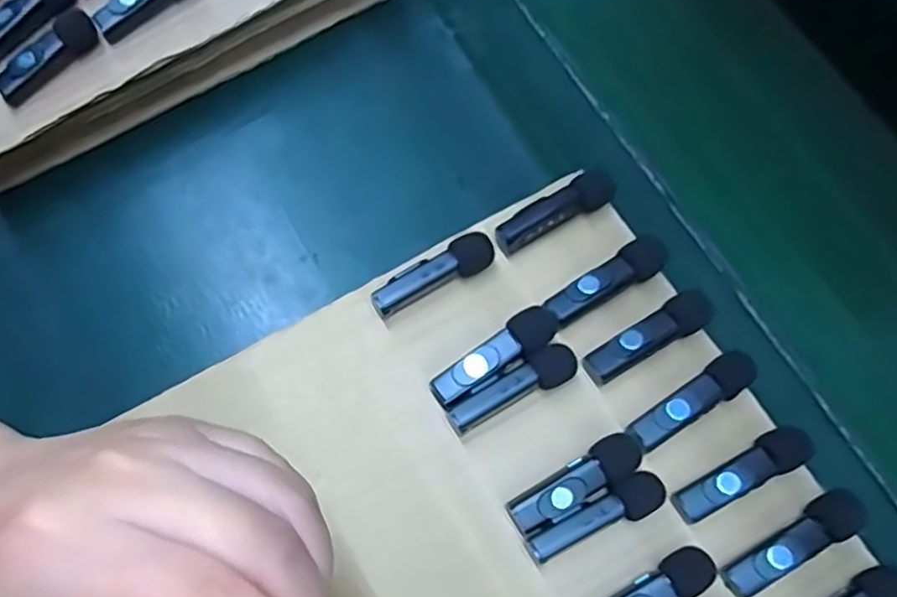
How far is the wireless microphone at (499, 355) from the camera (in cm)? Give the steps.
Edge pixels: (433, 395), (553, 315)
True size across the view: about 7.0 cm
Size in pixels = sqrt((553 - 433)^2 + (395 - 315)^2) = 144 px
Focal length: about 650 px
Depth = focal length * true size / size in pixels = 650 * 7.0 / 144 = 31.6 cm
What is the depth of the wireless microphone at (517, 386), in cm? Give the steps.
Edge pixels: (452, 426), (574, 353)
True size across the view: about 6.8 cm
Size in pixels = sqrt((574 - 452)^2 + (426 - 353)^2) = 142 px
Depth = focal length * true size / size in pixels = 650 * 6.8 / 142 = 31.1 cm
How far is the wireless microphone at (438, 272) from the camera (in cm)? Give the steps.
Edge pixels: (372, 303), (491, 243)
True size across the view: about 6.7 cm
Size in pixels = sqrt((491 - 372)^2 + (303 - 243)^2) = 133 px
Depth = focal length * true size / size in pixels = 650 * 6.7 / 133 = 32.7 cm
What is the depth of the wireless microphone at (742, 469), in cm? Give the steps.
Edge pixels: (676, 508), (808, 437)
True size across the view: about 6.7 cm
Size in pixels = sqrt((808 - 676)^2 + (508 - 437)^2) = 150 px
Depth = focal length * true size / size in pixels = 650 * 6.7 / 150 = 29.0 cm
